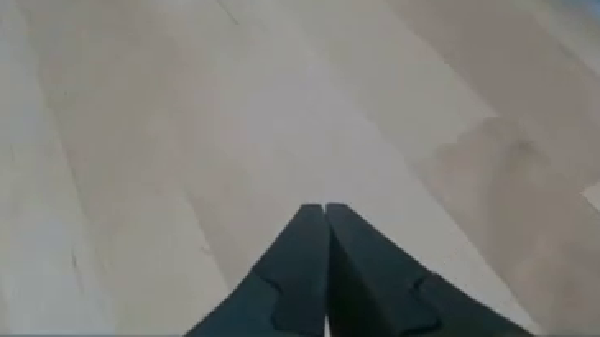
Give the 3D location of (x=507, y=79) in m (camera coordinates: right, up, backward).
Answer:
(0.095, 0.041, -0.249)

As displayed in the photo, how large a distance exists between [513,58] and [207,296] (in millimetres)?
177

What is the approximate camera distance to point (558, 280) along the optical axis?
0.203 m

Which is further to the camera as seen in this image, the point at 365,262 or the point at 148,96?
the point at 148,96

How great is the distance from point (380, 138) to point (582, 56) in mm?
100

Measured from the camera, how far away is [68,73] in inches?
11.80

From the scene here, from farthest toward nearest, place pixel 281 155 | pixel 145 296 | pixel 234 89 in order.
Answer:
pixel 234 89 > pixel 281 155 > pixel 145 296

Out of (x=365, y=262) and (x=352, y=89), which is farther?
(x=352, y=89)

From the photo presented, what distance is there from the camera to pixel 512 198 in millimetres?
221

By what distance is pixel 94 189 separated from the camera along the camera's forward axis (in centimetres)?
25.7

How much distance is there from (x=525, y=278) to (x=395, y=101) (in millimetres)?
96

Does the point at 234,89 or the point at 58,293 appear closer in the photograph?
the point at 58,293

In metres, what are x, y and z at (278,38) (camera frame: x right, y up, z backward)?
(-0.012, 0.070, -0.286)

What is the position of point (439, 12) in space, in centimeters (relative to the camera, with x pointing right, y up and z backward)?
(7.2, 8.1, -27.6)

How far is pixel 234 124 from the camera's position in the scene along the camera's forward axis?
26.2 cm

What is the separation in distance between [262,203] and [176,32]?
0.126 m

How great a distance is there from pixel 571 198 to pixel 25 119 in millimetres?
273

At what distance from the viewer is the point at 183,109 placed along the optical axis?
27.2 centimetres

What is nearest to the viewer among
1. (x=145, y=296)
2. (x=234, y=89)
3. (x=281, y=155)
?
(x=145, y=296)

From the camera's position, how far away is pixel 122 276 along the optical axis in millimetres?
231

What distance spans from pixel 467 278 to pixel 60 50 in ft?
0.851

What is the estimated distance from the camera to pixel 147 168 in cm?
25.8

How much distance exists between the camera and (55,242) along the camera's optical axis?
245 mm
